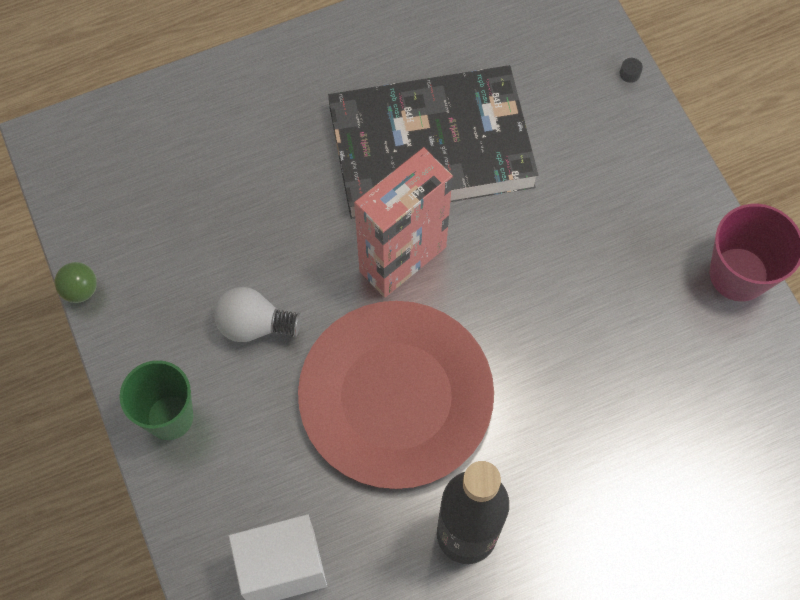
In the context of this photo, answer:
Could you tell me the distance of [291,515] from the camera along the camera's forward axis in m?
1.195

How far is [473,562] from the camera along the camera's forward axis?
3.843 feet

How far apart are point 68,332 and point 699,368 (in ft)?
4.115

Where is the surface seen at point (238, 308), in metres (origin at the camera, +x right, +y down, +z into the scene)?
(-0.162, 0.009, 1.216)

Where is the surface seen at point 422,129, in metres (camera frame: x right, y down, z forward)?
(0.025, -0.186, 1.322)

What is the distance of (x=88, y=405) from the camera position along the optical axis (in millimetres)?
2082

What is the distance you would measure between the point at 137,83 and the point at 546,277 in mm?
515

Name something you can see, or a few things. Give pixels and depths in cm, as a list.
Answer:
- bottle [472,513]: 102.1 cm
- book [441,122]: 132.6 cm

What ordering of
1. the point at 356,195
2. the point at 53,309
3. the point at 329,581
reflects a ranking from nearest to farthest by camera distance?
1. the point at 329,581
2. the point at 356,195
3. the point at 53,309

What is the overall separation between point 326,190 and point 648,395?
410 millimetres

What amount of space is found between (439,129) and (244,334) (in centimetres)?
31.5

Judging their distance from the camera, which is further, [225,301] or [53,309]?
[53,309]

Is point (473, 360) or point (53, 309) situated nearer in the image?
point (473, 360)

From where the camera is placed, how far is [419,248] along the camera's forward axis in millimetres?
1240

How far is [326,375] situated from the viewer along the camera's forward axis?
1238mm

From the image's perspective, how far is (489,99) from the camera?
1.336m

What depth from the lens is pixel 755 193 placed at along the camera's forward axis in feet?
7.333

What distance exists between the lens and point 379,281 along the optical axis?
125.3 cm
